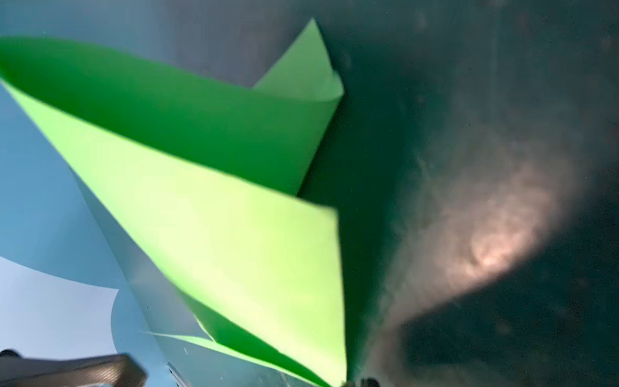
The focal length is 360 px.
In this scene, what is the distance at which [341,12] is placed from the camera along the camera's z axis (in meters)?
0.06

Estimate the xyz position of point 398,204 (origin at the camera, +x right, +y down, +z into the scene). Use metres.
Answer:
(0.018, 0.002, 0.068)

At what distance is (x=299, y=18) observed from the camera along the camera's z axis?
0.232 ft

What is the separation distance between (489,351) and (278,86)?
0.215 ft

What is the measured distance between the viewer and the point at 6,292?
24.50 inches

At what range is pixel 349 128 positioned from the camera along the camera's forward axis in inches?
2.81

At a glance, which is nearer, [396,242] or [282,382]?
[396,242]

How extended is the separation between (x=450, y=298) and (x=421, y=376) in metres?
0.03

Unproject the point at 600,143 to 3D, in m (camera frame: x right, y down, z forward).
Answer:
(0.034, -0.005, 0.038)

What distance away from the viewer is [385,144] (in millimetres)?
65

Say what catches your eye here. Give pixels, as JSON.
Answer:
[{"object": "sheet", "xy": [233, 245]}]

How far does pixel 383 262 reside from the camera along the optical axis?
0.08m

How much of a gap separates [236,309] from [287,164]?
0.07 meters

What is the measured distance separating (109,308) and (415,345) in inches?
28.72

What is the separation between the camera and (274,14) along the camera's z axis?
7.6 cm

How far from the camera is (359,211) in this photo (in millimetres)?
78

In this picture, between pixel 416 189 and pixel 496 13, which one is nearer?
pixel 496 13
